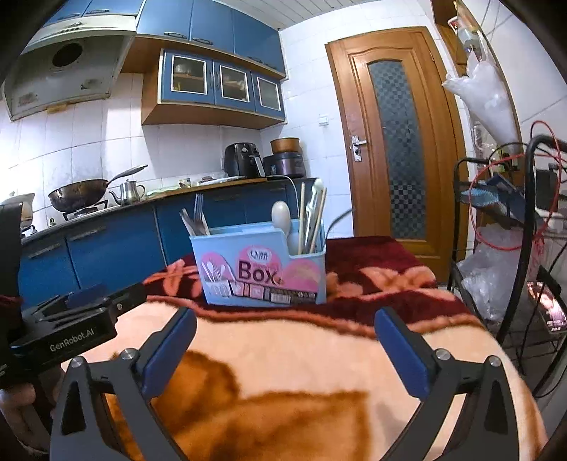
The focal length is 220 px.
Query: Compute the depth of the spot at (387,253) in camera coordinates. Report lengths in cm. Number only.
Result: 41.4
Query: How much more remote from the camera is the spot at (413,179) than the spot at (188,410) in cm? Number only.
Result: 105.1
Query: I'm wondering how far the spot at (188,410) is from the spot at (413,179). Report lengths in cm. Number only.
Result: 150.5
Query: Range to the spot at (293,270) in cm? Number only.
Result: 27.5
